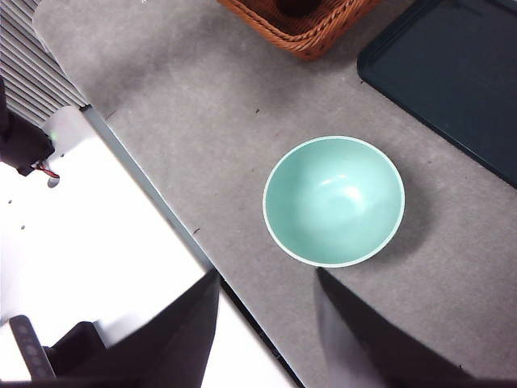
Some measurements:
Looking at this frame, how far are the fingertips from the basket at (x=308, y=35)? Answer: 31.5 cm.
The teal bowl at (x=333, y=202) sideways from the fingers: how far? Answer: 6.9 cm right.
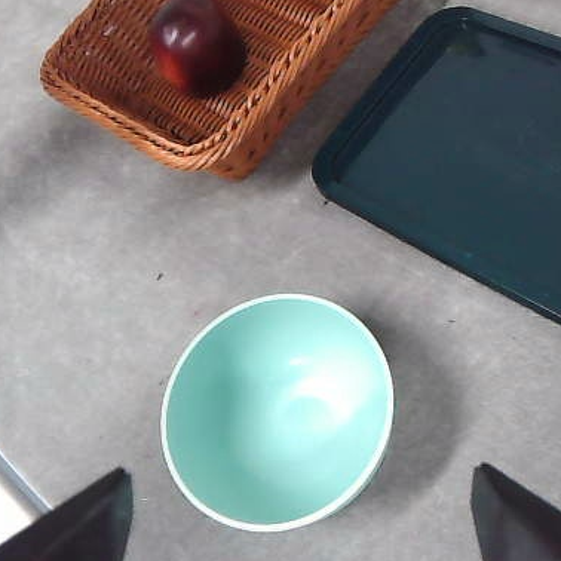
Looking at this frame, how far are the fingertips from the teal bowl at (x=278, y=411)? Answer: 25.8 cm.
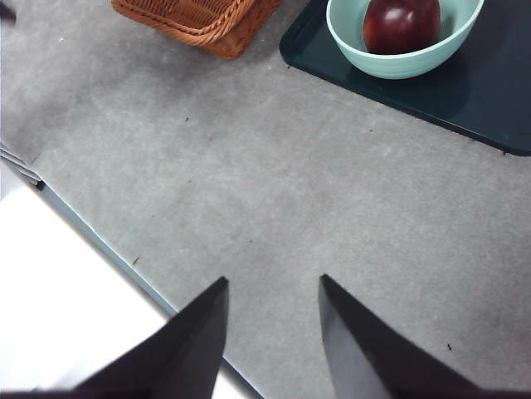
Looking at this frame, how far are the fingertips from the teal bowl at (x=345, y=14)? Answer: 29.6 cm.
